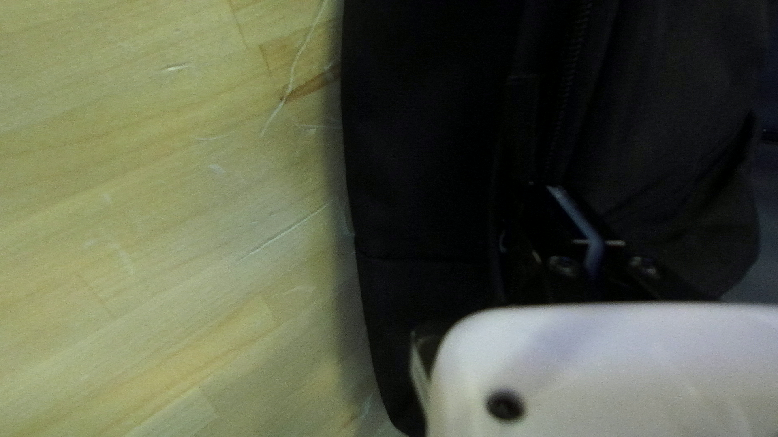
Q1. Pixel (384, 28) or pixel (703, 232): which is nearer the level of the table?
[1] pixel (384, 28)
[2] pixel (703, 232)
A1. 1

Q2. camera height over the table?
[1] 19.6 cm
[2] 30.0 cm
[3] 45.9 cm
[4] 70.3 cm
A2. 1

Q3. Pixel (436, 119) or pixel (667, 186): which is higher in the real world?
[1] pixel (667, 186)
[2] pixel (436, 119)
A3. 1

